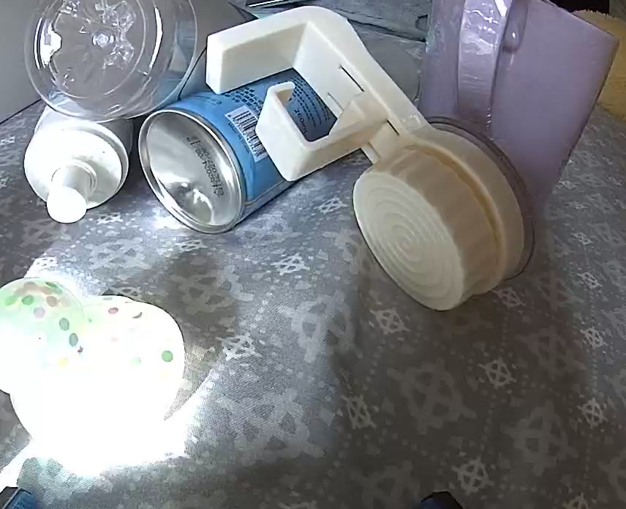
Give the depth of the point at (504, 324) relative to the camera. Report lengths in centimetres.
16.7 centimeters

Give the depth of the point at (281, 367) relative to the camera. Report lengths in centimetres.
13.8 centimeters

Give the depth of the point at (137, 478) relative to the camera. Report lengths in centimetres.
10.7 centimeters

